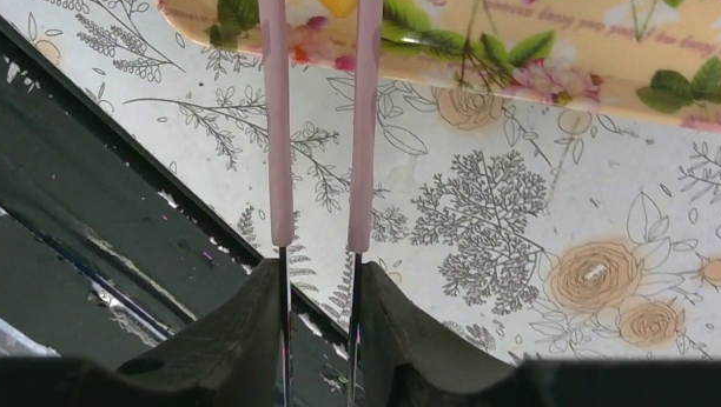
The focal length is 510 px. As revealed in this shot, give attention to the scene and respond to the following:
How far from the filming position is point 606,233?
229mm

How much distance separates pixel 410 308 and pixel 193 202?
0.152m

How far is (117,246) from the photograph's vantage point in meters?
0.232

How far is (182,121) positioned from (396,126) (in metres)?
0.088

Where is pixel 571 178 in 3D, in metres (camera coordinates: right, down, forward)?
(0.087, -0.010, 0.217)

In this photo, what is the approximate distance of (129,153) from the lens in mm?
214

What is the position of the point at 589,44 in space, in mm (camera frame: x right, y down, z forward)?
(82, -57, 189)

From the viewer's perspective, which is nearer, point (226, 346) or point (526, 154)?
point (226, 346)

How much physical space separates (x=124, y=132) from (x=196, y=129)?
1.30 inches

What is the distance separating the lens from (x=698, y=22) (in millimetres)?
186

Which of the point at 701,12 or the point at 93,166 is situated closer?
the point at 701,12

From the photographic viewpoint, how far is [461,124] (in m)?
0.206

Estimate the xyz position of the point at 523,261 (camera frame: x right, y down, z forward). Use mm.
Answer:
(73, 26, 236)

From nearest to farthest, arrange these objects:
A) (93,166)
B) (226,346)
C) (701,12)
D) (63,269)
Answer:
(226,346), (701,12), (93,166), (63,269)

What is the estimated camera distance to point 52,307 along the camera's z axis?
0.243 meters

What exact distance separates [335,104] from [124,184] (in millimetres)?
99

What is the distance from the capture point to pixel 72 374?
0.105ft

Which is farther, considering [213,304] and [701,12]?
[213,304]

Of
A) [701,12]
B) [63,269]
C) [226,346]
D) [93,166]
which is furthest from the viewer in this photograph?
[63,269]

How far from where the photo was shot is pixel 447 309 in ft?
0.815

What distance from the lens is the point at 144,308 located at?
0.247 metres

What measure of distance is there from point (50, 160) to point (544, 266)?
224 mm

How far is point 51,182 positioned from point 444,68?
0.174 m
